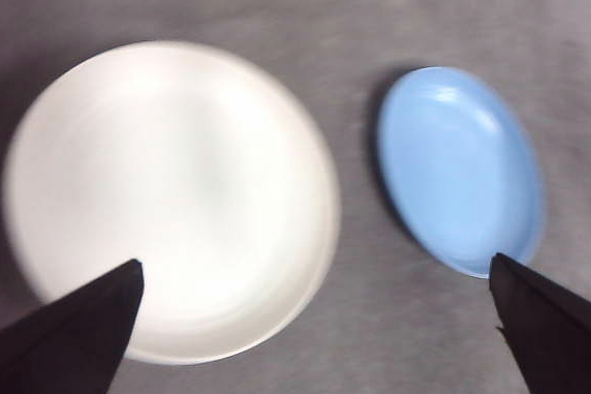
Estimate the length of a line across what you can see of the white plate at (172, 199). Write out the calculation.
Physical span ~ 20.6 cm
Opposite edges: (32, 105), (315, 294)
Apparent span = sqrt((315 - 32)**2 + (294 - 105)**2) = 340 px
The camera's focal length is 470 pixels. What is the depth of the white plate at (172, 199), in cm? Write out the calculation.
Distance from the camera = focal length * physical span / apparent span = 470 * 20.6 / 340 = 28.5 cm
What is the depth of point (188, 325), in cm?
28.7
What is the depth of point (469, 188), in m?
0.455
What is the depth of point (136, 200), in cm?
29.6
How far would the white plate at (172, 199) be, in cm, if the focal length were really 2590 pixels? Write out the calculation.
Distance from the camera = focal length * physical span / apparent span = 2590 * 20.6 / 340 = 156.9 cm
